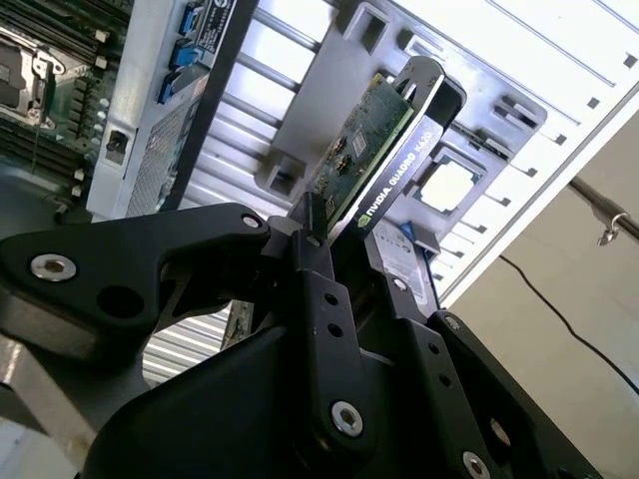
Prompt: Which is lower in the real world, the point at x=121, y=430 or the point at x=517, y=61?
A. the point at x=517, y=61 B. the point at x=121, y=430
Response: A. the point at x=517, y=61

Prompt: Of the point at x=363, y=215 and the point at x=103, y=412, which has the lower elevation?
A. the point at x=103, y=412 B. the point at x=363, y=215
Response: B. the point at x=363, y=215

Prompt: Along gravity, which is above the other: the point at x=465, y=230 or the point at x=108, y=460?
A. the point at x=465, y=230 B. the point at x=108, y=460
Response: B. the point at x=108, y=460

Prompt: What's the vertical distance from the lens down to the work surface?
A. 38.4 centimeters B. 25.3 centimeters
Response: A. 38.4 centimeters

